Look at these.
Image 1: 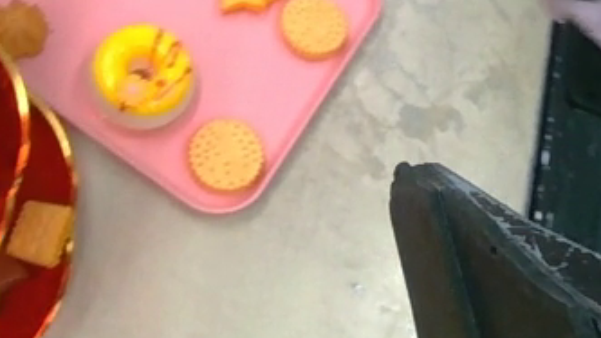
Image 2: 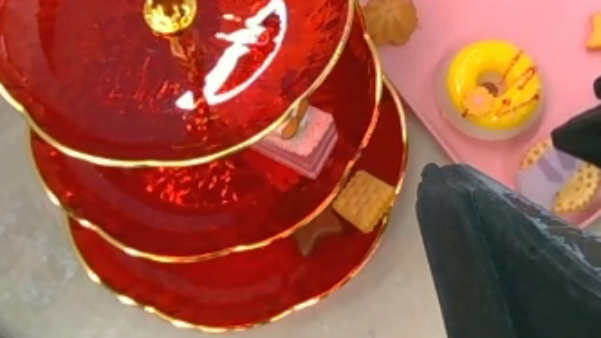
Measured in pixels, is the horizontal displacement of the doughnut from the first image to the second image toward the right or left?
right
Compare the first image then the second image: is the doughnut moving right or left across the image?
right
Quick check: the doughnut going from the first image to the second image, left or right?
right
